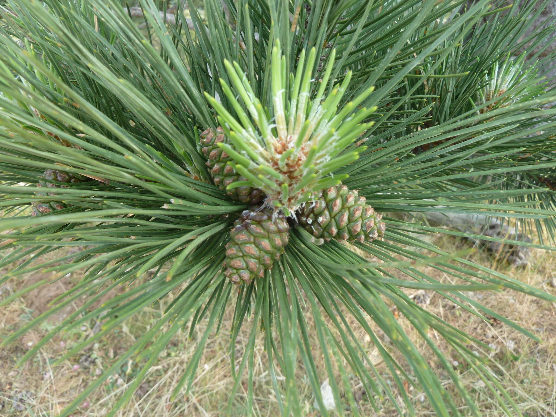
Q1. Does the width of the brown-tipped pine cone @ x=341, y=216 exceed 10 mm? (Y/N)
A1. Y

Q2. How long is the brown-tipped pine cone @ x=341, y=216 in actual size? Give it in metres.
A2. 0.045

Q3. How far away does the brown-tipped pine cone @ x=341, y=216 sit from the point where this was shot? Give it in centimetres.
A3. 20.0

